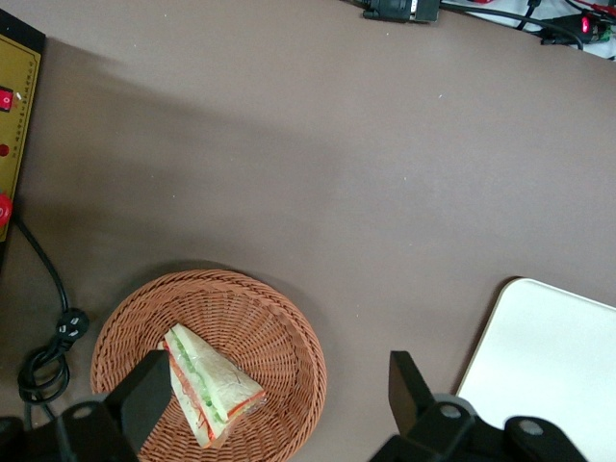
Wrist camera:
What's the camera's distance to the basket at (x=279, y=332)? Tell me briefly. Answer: It's 19.9 inches away.
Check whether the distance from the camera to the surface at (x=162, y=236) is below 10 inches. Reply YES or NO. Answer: NO
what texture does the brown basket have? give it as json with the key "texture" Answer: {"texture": "woven"}
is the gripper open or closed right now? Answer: it's open
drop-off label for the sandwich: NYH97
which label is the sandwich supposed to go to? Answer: NYH97
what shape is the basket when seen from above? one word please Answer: round
